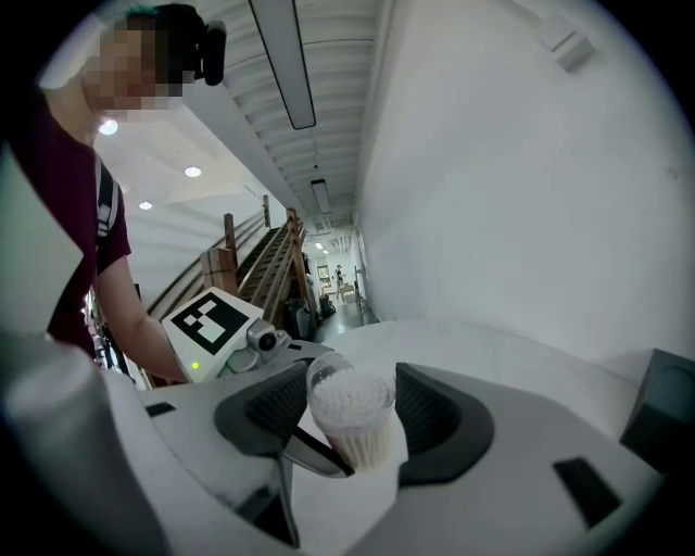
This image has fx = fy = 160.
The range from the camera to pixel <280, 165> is 185 centimetres.
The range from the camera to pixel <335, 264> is 405 centimetres.
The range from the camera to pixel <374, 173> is 144 centimetres.
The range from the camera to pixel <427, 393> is 6 centimetres.
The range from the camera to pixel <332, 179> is 242 centimetres.
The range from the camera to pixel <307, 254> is 401 centimetres.
